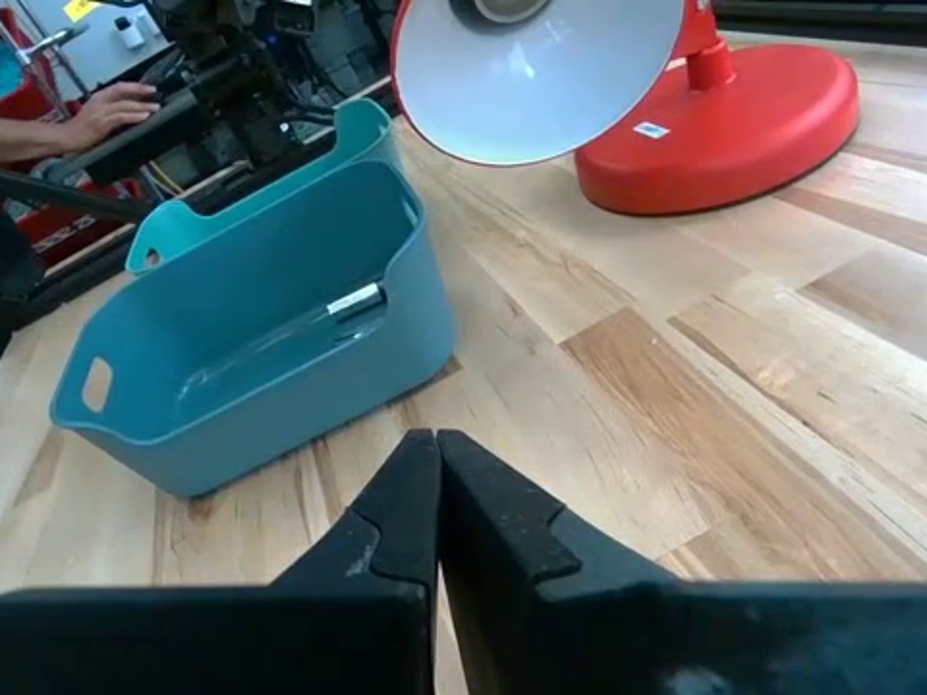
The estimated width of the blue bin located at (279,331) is 184 mm.
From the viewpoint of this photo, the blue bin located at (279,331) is 421 mm away.
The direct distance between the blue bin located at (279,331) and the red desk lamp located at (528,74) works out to 221 mm.
